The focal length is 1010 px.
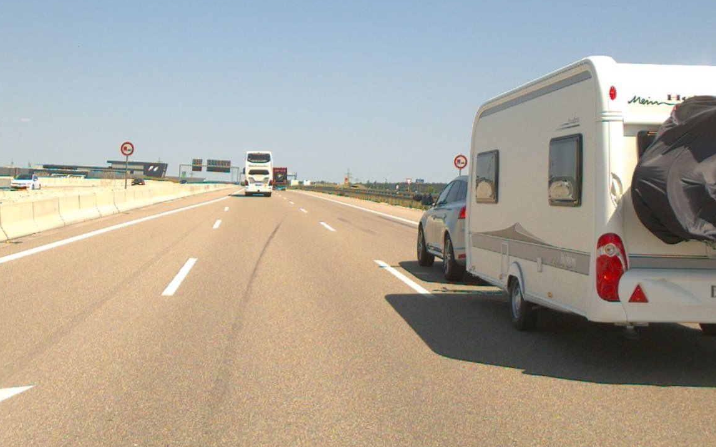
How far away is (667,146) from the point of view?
7.06 metres

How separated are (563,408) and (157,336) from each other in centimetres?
422

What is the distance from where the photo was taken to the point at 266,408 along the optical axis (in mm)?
6750

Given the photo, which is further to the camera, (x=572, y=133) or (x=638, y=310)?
(x=572, y=133)

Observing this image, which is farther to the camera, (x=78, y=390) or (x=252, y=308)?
(x=252, y=308)

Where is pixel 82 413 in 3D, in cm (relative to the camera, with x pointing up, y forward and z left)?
(-117, 644, 177)

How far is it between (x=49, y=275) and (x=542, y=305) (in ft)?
26.8

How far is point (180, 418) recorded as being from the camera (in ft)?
20.8

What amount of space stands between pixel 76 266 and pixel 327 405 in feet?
35.4

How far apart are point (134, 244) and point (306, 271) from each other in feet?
23.4

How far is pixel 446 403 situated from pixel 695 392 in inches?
78.8

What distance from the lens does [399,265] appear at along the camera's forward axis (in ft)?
60.5

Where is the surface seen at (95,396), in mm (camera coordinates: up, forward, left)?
(-1153, 6998, 1836)

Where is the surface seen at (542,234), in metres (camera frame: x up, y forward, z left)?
(-0.09, 10.03, -1.80)

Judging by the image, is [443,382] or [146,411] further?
[443,382]

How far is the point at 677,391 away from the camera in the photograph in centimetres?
780

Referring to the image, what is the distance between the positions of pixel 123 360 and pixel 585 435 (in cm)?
387

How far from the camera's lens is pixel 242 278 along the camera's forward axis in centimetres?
1535

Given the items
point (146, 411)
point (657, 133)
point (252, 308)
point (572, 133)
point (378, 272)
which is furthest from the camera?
point (378, 272)

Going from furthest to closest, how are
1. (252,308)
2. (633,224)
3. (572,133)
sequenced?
1. (252,308)
2. (572,133)
3. (633,224)

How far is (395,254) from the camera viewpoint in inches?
826

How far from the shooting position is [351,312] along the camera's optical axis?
1178 cm

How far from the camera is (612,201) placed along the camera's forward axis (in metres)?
7.27
